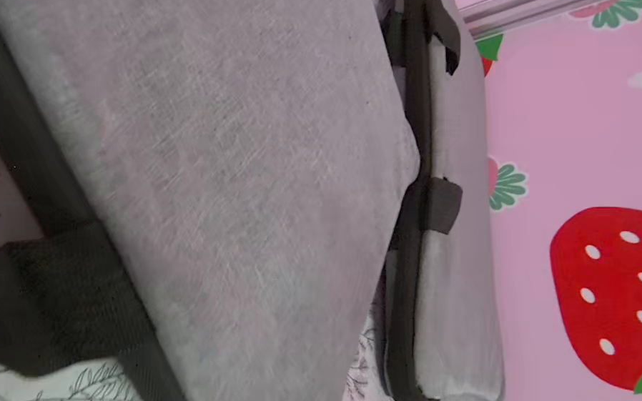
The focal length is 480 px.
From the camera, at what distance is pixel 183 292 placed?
0.134 m

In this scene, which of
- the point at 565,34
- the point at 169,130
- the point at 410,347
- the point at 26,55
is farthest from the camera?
the point at 565,34

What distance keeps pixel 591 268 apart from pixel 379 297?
33.2 centimetres

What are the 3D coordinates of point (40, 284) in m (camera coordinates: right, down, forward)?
(-0.066, 0.019, 0.100)

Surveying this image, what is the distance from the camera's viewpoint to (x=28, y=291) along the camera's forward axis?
9.8 centimetres

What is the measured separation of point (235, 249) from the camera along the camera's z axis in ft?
0.522

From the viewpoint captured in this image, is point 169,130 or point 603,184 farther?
point 603,184

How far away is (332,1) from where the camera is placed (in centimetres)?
26.7

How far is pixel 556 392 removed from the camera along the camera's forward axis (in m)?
0.610

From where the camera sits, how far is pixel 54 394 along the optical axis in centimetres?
13.2

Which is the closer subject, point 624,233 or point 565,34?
point 624,233

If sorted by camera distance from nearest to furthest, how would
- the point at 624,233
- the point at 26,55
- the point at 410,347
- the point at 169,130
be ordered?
the point at 26,55 < the point at 169,130 < the point at 410,347 < the point at 624,233

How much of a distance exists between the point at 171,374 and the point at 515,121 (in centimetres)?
64.8

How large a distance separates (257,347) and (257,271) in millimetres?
24

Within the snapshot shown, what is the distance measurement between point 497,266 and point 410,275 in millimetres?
309

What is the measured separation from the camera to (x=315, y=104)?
0.232m

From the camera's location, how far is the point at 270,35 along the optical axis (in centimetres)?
20.0

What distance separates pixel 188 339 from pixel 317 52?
0.497 ft

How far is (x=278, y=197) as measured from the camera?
18.9cm

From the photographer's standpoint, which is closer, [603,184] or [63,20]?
[63,20]

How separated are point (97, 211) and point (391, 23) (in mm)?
395

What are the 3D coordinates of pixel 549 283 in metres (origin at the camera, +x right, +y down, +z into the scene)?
(0.241, 0.089, 0.642)

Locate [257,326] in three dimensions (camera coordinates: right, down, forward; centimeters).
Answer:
(-2.3, 4.1, 16.7)
